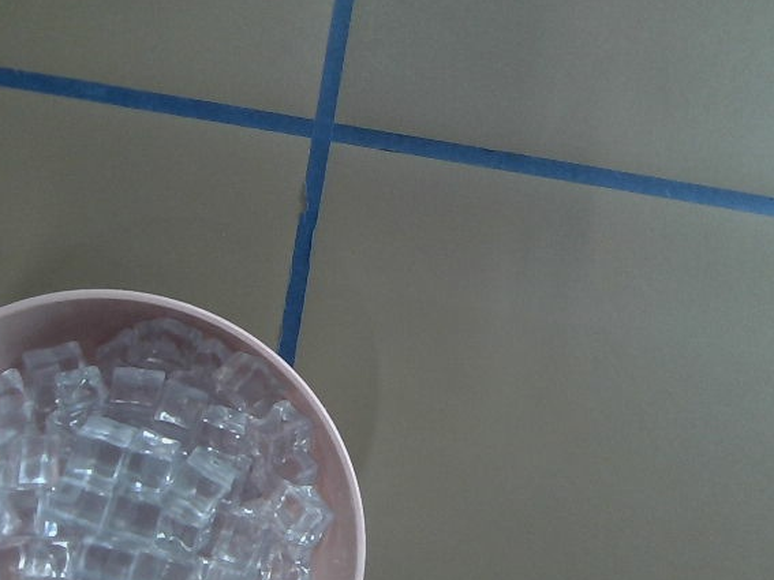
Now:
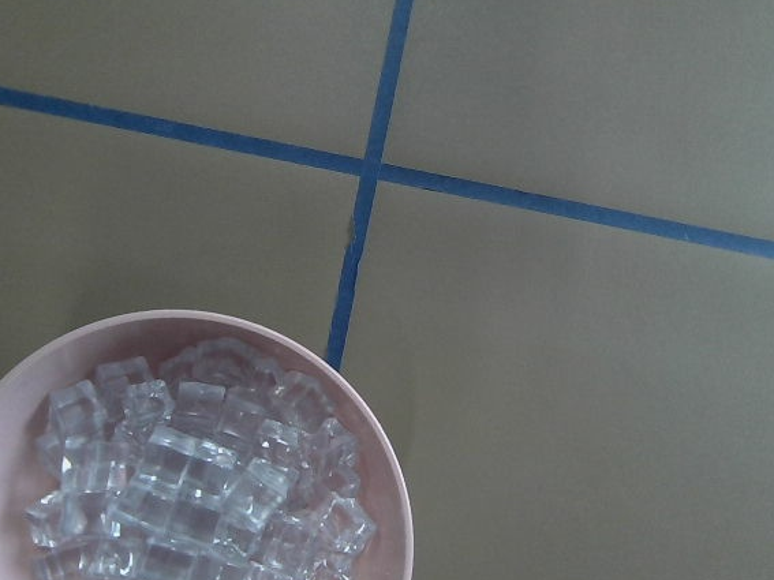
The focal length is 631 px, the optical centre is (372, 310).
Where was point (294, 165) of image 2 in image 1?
[239, 128]
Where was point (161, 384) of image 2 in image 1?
[95, 370]
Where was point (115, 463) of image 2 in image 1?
[46, 457]
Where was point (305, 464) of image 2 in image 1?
[255, 451]
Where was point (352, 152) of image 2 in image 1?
[302, 111]
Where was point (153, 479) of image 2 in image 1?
[89, 473]
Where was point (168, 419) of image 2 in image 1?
[104, 408]
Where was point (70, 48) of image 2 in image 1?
out of view
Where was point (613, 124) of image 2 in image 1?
[586, 72]
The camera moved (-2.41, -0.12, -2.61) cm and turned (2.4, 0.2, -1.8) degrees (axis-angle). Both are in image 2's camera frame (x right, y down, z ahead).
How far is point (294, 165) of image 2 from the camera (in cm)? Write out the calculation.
Same point in image 1: (239, 128)
Lens distortion: small
Without the rotation = (239, 128) rotated by (-2.4, -0.2, 1.8) degrees = (244, 152)
Shift in x = 244 - 294 = -50 px
Pixels from centre = 244 - 372 = -128 px
Depth = (focal length · move right - pixels from centre · move ahead) / shift = (631 · (-2.41) - (-128) · (-2.61)) / (-50) = (-1520.71 - 334.08) / (-50) = -1854.79 / (-50) = 37.1 cm
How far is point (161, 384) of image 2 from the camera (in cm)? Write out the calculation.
Same point in image 1: (95, 370)
Lens distortion: small
Without the rotation = (95, 370) rotated by (-2.4, -0.2, 1.8) degrees = (89, 388)
Shift in x = 89 - 161 = -72 px
Pixels from centre = 89 - 372 = -283 px
Depth = (focal length · move right - pixels from centre · move ahead) / shift = (631 · (-2.41) - (-283) · (-2.61)) / (-72) = (-1520.71 - 738.63) / (-72) = -2259.34 / (-72) = 31.4 cm
